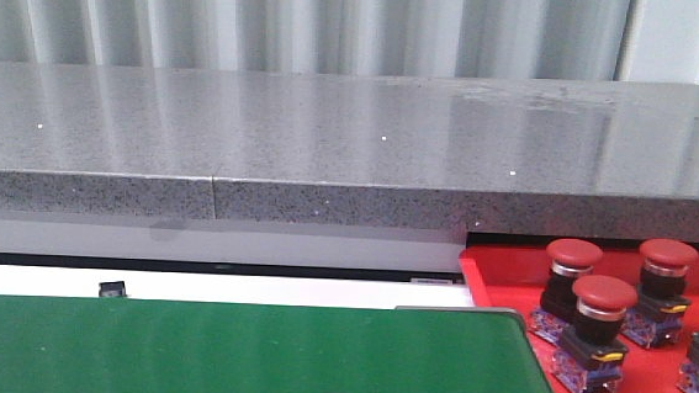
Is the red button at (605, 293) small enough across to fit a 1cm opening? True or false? False
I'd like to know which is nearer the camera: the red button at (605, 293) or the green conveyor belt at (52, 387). Looks like the green conveyor belt.
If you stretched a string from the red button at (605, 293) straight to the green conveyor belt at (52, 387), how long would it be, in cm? Straight line: 32.4cm.
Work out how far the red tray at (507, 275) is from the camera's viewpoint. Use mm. Approximately 542mm.
